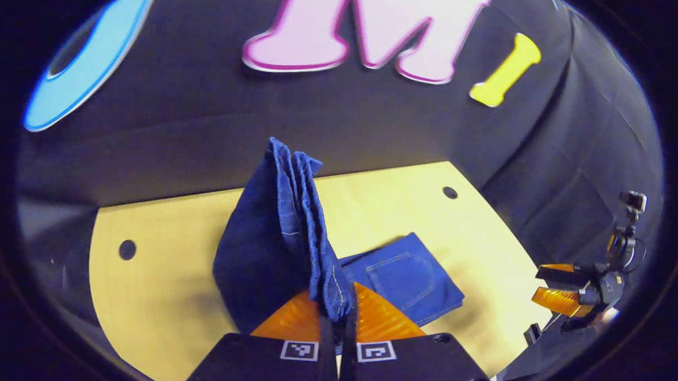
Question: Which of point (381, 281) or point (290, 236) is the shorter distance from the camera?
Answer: Point (290, 236).

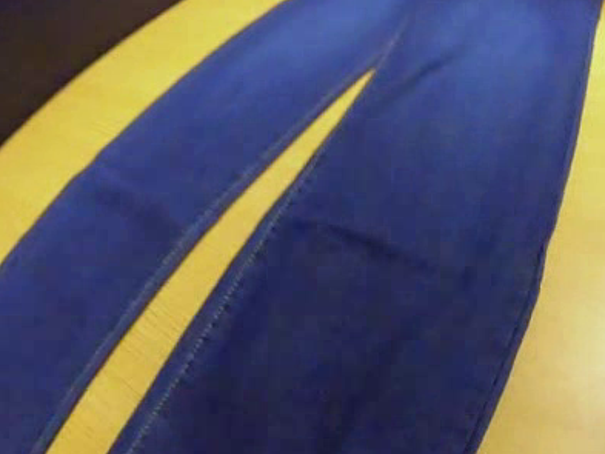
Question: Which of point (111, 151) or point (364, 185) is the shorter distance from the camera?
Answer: Point (364, 185).

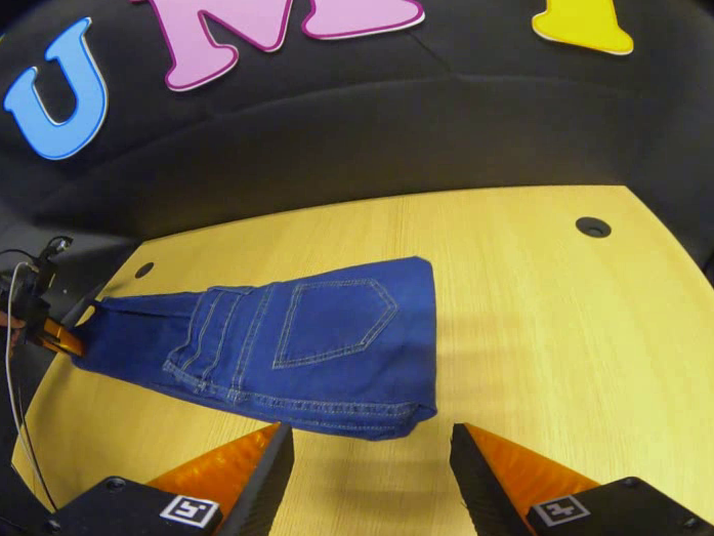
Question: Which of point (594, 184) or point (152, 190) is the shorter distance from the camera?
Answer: Point (594, 184).

